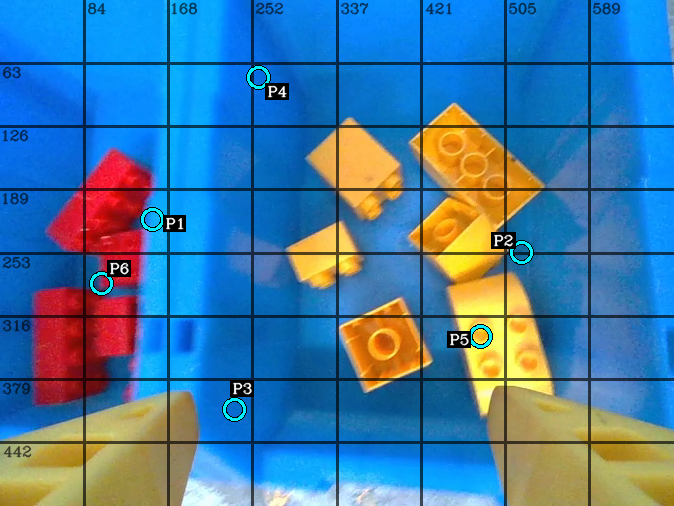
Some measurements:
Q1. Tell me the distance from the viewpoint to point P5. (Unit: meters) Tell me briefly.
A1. 0.178 m from the camera.

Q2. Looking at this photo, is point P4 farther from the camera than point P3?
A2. yes

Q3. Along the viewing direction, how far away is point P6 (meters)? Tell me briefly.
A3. 0.239 m from the camera.

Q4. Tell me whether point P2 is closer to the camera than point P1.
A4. no

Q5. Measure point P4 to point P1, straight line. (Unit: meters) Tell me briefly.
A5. I get 0.084 m.

